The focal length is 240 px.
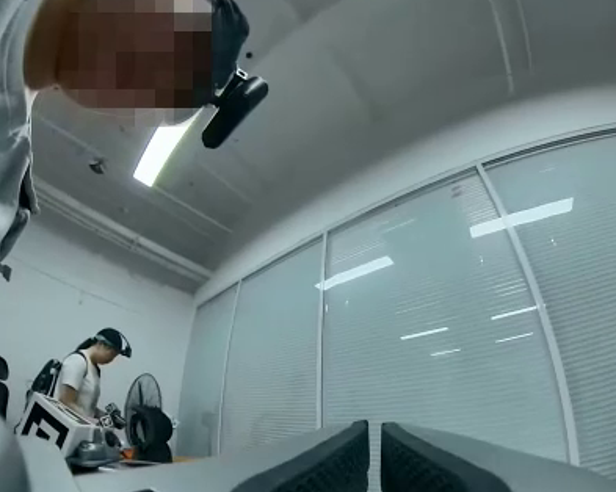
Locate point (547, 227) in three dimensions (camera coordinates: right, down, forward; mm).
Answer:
(1067, -155, 756)

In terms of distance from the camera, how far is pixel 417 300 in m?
1.047

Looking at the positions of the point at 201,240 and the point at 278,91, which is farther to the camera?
the point at 201,240

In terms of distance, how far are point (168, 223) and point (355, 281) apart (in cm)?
327.7

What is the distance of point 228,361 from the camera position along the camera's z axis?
198.4 centimetres

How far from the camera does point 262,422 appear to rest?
4.393 ft

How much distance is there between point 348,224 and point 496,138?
3.943 feet

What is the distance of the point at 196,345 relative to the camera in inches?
104.24

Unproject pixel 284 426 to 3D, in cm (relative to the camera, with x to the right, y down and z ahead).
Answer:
(-20.2, 106.9, 119.6)

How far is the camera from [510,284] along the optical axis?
2.498 feet

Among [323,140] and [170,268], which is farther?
[170,268]

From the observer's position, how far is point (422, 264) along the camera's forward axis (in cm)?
114.1

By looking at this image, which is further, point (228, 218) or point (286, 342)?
point (228, 218)

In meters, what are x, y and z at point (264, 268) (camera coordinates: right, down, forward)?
(-0.417, 0.206, 2.296)

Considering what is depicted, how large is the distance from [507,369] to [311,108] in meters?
2.762

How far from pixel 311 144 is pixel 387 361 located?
2.475 metres

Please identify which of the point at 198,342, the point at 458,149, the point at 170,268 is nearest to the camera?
the point at 458,149

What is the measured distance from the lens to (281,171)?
304.8cm

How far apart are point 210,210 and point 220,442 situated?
2.991m

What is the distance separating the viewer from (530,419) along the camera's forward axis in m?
0.434

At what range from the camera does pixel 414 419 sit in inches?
29.16

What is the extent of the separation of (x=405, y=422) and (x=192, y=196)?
145.30 inches

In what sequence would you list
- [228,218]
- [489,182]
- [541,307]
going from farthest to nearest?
[228,218] > [489,182] > [541,307]
